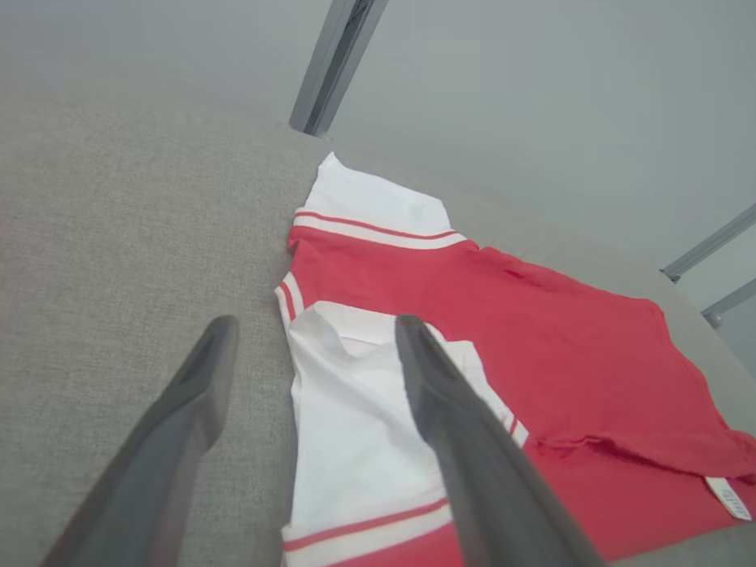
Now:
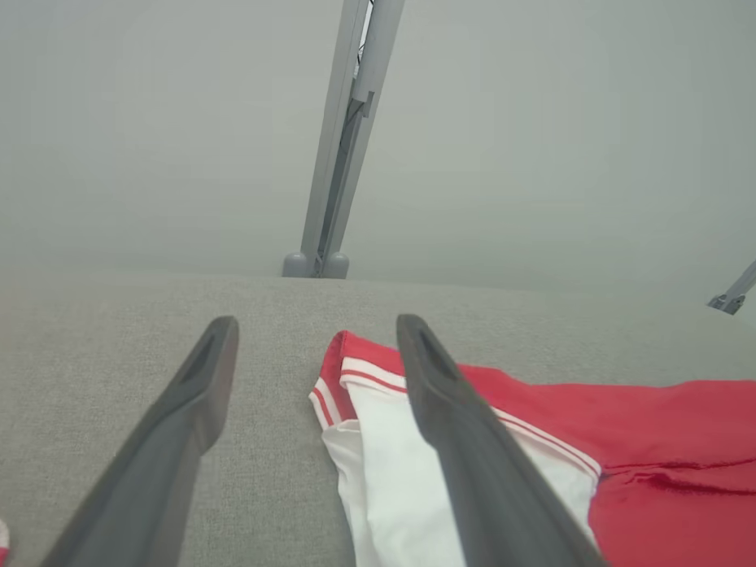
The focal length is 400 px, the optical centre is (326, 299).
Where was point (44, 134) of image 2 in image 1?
out of view
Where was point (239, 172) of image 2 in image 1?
[243, 13]
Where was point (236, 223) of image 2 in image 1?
[229, 71]
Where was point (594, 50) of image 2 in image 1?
out of view
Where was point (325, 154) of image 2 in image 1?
[335, 19]
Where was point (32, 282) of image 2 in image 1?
[19, 46]
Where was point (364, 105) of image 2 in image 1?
out of view
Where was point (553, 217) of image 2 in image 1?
[535, 151]
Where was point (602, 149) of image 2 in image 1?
[598, 92]
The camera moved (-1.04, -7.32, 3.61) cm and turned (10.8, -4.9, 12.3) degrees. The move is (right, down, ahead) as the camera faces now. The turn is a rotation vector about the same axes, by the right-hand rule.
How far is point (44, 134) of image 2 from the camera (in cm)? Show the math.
Match in image 1: out of view, so can't triangulate
Depth by eye ≈ 49.4 cm
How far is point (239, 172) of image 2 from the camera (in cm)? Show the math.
Match in image 1: (243, 13)
Lens distortion: too large to triangulate
Depth by eye ≈ 57.1 cm
